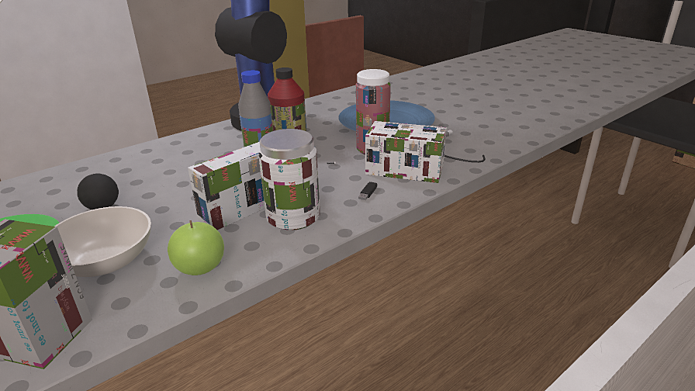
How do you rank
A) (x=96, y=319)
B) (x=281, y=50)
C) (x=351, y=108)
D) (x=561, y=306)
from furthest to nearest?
(x=561, y=306)
(x=351, y=108)
(x=281, y=50)
(x=96, y=319)

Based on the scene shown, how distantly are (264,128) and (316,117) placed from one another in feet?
0.912

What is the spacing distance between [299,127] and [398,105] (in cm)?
27.9

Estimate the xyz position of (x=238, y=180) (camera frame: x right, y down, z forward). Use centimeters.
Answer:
(-15.5, -2.2, 69.7)

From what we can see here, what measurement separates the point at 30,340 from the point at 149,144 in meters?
0.561

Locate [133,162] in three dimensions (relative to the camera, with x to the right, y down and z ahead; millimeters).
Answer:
(-395, -61, 901)

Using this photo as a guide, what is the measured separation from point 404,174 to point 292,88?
0.860 feet

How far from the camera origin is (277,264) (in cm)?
63.3

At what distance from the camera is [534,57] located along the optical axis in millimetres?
1478

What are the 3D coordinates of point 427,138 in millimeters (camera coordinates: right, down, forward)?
(129, -92, 789)

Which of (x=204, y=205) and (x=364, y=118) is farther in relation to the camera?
(x=364, y=118)

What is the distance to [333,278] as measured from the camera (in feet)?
5.701

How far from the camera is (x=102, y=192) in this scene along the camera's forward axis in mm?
726

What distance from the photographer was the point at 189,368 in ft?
4.610

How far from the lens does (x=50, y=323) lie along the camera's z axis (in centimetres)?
49.3

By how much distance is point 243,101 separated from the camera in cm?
79.7

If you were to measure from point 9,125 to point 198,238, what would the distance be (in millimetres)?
1748

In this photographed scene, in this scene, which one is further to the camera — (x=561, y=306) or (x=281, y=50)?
(x=561, y=306)

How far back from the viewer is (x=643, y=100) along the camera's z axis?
46.27 inches

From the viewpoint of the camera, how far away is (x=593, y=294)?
5.393ft

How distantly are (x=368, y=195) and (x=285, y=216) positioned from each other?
0.501 feet

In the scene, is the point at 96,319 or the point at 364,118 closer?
the point at 96,319

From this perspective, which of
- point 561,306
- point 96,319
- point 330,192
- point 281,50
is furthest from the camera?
point 561,306
